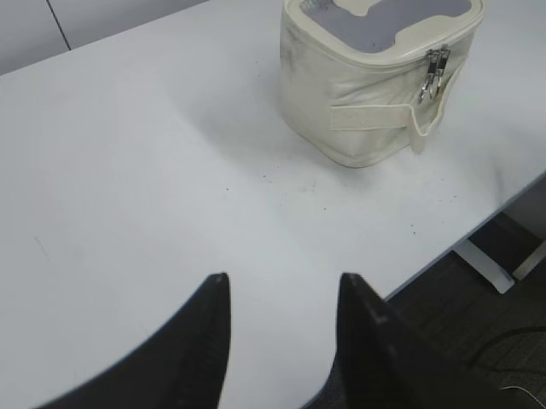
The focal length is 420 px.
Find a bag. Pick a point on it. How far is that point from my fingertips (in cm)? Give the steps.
Where the fingertips would meet: at (282, 314), depth ≈ 12.0 cm
Bag: at (370, 67), depth ≈ 37.5 cm
Ahead = object depth - fingertip depth = 37.5 - 12.0 = 25.5 cm
Right of the fingertips ≈ 8.4 cm
Down from the fingertips ≈ -14.5 cm
Distance = √(ahead² + right² + down²) = √(25.5² + 8.4² + (-14.5)²) = 30.5 cm
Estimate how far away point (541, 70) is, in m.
0.580
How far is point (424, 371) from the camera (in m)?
0.072
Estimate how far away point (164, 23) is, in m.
0.696
